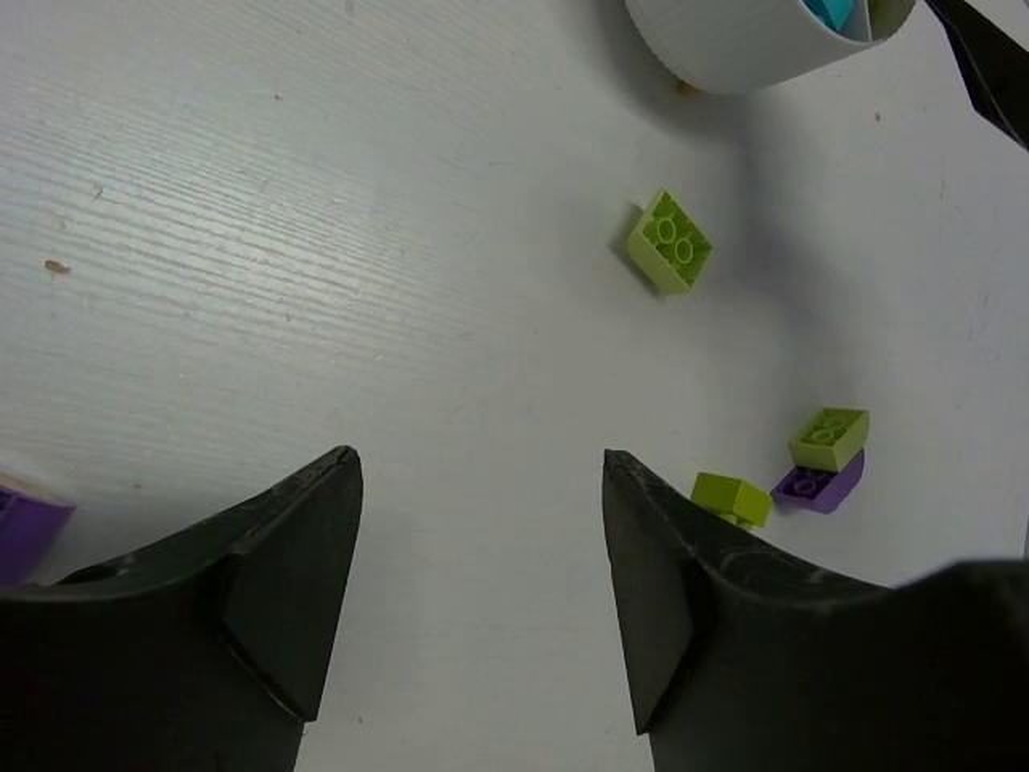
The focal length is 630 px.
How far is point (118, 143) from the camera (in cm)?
21.8
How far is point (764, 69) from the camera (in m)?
0.306
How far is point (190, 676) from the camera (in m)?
0.070
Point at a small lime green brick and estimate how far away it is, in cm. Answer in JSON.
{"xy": [669, 248], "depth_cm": 33.3}
